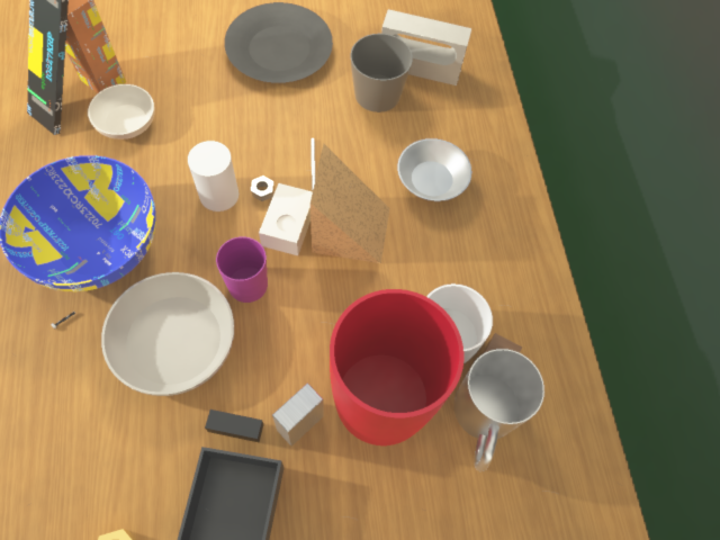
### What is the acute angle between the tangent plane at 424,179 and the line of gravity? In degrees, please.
90°

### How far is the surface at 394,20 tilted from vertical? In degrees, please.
90°

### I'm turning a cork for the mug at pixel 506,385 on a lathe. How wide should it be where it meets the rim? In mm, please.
73 millimetres

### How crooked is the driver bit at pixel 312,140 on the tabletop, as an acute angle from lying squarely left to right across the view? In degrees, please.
87°

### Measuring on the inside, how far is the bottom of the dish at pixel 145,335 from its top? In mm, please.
28 millimetres

